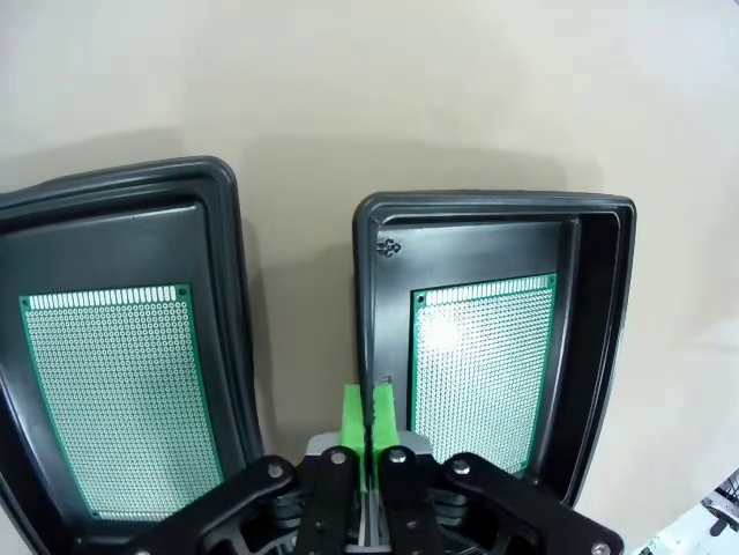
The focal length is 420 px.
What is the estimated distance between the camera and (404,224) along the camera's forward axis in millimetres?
147

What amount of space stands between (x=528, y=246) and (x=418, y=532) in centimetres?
12.6

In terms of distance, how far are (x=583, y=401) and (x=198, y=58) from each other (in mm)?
225

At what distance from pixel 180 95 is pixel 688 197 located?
30.6 centimetres

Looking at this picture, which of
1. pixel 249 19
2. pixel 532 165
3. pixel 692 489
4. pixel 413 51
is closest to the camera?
pixel 249 19

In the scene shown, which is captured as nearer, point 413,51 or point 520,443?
point 413,51

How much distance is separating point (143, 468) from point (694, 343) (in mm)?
387

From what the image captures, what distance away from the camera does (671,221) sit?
0.728 feet

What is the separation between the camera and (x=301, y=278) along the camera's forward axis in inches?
6.46

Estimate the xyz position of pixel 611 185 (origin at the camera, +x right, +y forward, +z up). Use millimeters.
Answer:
(134, 199, 54)

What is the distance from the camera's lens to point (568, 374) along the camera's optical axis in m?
0.185

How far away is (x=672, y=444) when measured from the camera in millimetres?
294

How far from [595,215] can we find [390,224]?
0.307 feet

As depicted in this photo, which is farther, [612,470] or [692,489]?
[692,489]

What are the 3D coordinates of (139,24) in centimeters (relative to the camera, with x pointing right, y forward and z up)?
(-8.9, 12.2, 10.0)

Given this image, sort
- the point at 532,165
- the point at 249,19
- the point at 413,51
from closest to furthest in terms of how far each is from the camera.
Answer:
the point at 249,19
the point at 413,51
the point at 532,165

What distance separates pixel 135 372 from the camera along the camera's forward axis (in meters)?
0.150

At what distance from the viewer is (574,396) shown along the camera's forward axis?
182mm

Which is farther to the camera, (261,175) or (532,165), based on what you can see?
(532,165)

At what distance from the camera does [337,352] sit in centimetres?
17.6

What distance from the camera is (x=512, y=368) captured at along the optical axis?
0.179 metres

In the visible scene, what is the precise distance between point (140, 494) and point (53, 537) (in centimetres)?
6.1

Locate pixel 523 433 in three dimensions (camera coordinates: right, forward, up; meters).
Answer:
(0.078, 0.191, -0.075)
